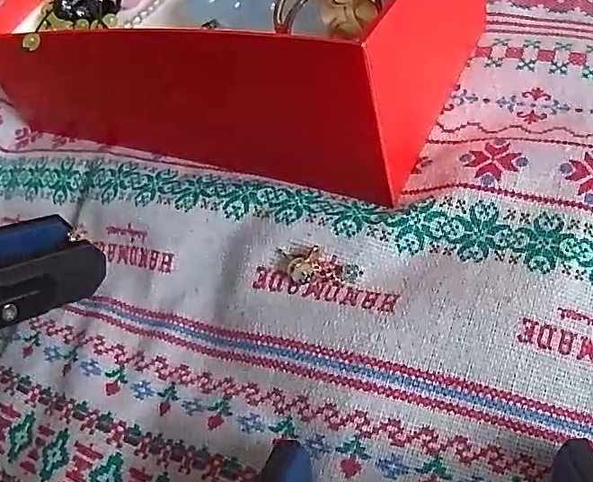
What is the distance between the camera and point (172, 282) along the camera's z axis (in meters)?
0.165

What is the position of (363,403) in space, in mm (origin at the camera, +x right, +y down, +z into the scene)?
(15, 39, 127)

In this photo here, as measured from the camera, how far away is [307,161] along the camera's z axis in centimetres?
15.6

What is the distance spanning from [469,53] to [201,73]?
9.6 cm

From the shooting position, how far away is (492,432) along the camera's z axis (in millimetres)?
116

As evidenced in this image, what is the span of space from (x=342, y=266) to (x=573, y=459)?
0.079 meters

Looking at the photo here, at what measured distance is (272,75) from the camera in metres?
0.133

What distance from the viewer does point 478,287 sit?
0.133 m

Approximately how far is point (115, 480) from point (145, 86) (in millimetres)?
113

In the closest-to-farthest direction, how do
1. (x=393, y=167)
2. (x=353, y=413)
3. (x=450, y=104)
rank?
(x=353, y=413), (x=393, y=167), (x=450, y=104)

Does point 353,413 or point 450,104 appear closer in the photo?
point 353,413

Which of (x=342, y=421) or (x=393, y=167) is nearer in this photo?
(x=342, y=421)

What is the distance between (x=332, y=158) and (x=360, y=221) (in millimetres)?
19

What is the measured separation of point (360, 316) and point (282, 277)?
2.6 cm

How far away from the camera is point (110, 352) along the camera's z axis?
0.159 m

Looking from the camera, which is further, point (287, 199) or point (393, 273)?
point (287, 199)

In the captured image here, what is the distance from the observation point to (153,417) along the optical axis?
0.145 m

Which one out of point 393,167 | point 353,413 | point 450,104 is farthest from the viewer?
point 450,104

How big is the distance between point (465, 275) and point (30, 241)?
0.143 metres

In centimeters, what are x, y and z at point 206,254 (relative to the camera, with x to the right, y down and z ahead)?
(-2.7, 0.3, 16.4)

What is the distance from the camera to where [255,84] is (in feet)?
0.454

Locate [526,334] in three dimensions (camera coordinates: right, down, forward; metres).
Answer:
(0.055, 0.022, 0.123)

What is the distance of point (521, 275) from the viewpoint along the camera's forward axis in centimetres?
13.1
